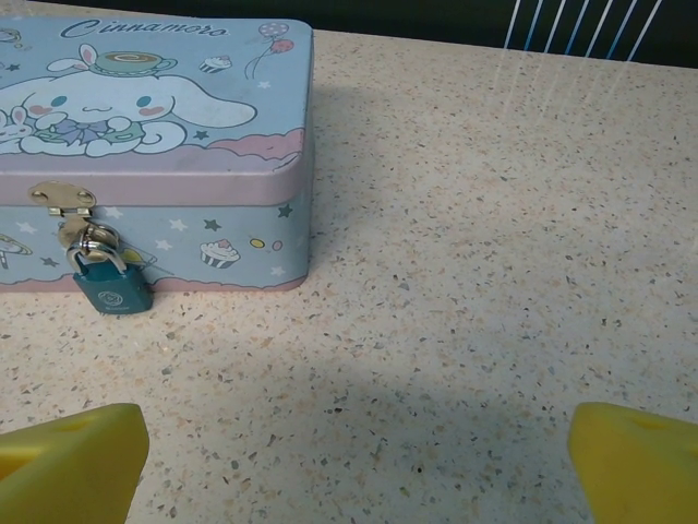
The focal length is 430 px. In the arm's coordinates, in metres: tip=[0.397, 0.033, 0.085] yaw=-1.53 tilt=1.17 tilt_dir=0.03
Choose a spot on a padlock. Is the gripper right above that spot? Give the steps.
Padlock: pixel (112, 284)
Going straight down, the gripper lands at: (349, 503)
Offset right in the image ≈ -0.102 m
Offset up in the image ≈ 0.077 m
Image right, in the arm's axes = (cos(yaw), sin(yaw)) = (cos(-1.53), sin(-1.53)) = (0.041, -0.999)
Image up, in the arm's axes = (-sin(yaw), cos(yaw)) = (0.999, 0.041)
Move = offset right × image right + offset up × image up = -0.102 × (0.041, -0.999) + 0.077 × (0.999, 0.041) = (0.073, 0.105) m
New position = tip + move = (0.397, 0.033) + (0.073, 0.105) = (0.470, 0.138) m
Length of the move = √(0.073² + 0.105²) = 0.128 m
Lined up (within 0.02 m)? 0.128 ≥ 0.02, so no
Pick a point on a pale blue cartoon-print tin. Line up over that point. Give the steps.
Pale blue cartoon-print tin: pixel (172, 117)
Going straight down, the gripper lands at: (349, 503)
Offset right in the image ≈ -0.072 m
Offset up in the image ≈ 0.119 m
Image right, in the arm's axes = (cos(yaw), sin(yaw)) = (cos(-1.53), sin(-1.53)) = (0.041, -0.999)
Image up, in the arm's axes = (-sin(yaw), cos(yaw)) = (0.999, 0.041)
Move = offset right × image right + offset up × image up = -0.072 × (0.041, -0.999) + 0.119 × (0.999, 0.041) = (0.116, 0.077) m
New position = tip + move = (0.397, 0.033) + (0.116, 0.077) = (0.513, 0.110) m
Length of the move = √(0.116² + 0.077²) = 0.139 m
Lined up to begin with (within 0.02 m)? 0.139 ≥ 0.02, so no
